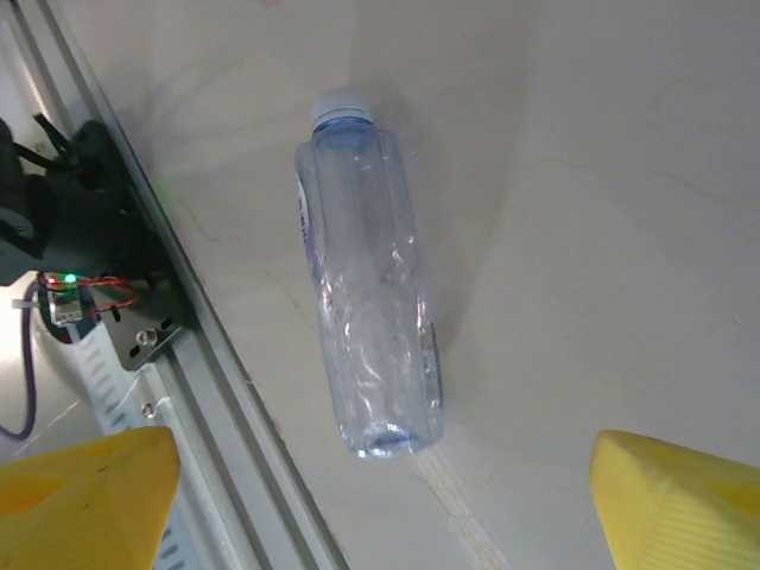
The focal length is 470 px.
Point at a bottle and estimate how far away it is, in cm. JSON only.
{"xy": [358, 219], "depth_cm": 22.4}
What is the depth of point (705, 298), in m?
0.201
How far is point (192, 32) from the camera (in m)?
0.343
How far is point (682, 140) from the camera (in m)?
0.210
